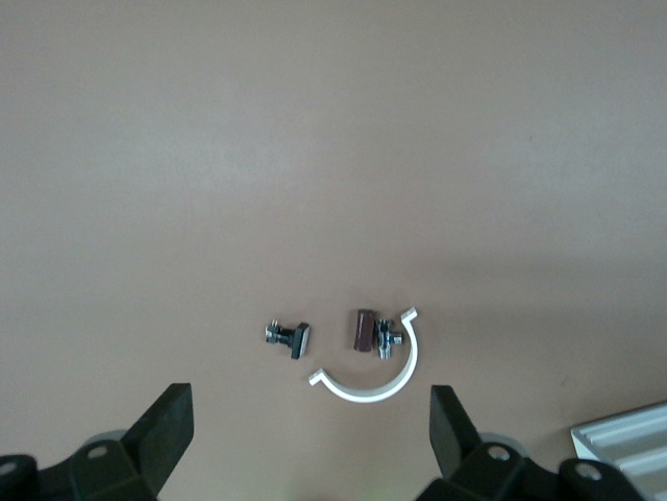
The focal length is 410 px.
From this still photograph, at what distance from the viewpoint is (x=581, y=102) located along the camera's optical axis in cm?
57.9

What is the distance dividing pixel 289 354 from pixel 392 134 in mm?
372

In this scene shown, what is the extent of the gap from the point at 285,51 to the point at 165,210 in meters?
0.294

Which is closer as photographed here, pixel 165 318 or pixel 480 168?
pixel 480 168

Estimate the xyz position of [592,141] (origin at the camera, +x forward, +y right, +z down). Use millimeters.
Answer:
(586, 374, -166)

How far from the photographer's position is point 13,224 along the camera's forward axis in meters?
0.620

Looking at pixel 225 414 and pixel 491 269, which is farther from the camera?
pixel 225 414

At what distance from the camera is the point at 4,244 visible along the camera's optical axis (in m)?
0.624

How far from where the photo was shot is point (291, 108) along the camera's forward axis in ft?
1.933

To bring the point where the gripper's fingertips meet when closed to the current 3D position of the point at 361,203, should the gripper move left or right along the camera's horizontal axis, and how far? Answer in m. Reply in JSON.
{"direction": "right", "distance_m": 0.047}

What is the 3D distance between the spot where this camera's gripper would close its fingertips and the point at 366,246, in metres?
0.459

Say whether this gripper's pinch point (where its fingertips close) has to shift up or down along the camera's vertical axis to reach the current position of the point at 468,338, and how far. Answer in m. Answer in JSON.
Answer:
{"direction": "down", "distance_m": 0.068}

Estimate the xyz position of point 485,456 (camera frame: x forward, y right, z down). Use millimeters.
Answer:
(104, 38, 52)

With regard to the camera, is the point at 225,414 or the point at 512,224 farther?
the point at 225,414

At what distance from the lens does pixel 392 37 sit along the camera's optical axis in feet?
1.881

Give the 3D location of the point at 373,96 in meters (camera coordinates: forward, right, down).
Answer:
(0.585, 0.053, -0.230)

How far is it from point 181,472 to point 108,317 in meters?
0.284

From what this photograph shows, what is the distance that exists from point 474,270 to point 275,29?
459 mm

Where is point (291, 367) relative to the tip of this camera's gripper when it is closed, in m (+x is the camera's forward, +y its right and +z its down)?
(0.477, -0.062, 0.117)

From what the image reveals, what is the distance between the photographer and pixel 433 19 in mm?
569

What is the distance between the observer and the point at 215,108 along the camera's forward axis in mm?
591

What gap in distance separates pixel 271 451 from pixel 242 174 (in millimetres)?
447

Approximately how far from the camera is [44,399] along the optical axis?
657 millimetres

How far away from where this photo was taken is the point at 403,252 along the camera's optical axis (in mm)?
613

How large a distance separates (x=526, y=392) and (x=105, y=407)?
2.238 ft
